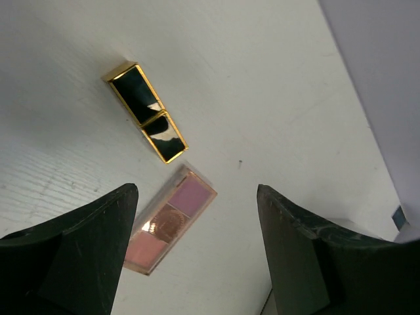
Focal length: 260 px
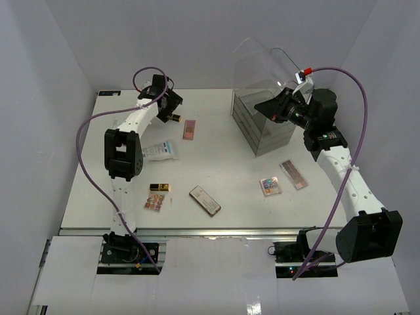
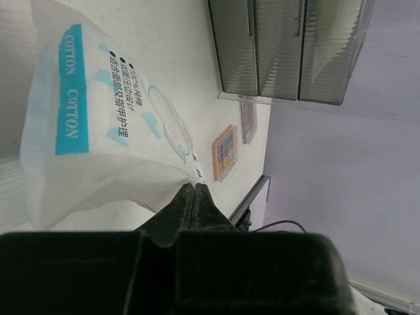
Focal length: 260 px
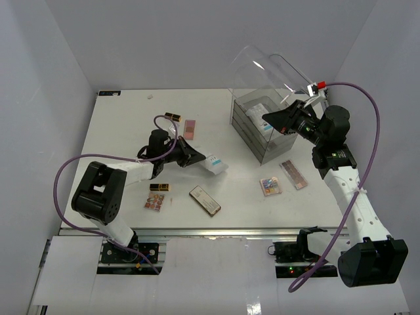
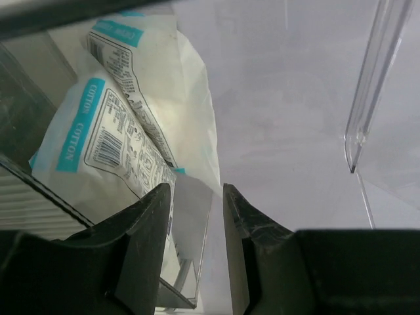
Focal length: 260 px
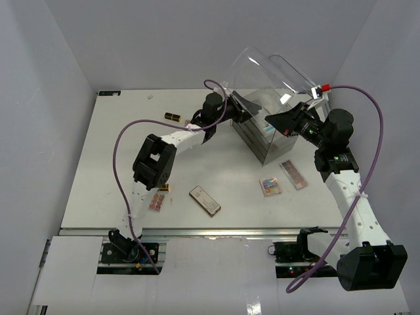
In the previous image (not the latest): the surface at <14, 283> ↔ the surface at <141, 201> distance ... 0.076 m
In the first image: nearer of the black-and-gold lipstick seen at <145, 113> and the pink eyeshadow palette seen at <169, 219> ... The black-and-gold lipstick
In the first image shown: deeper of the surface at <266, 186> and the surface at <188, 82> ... The surface at <188, 82>
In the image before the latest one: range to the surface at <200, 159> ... 0.211 m
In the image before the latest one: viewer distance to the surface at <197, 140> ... 0.205 m
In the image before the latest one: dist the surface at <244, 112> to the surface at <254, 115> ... 0.011 m
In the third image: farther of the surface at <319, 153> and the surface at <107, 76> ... The surface at <319, 153>
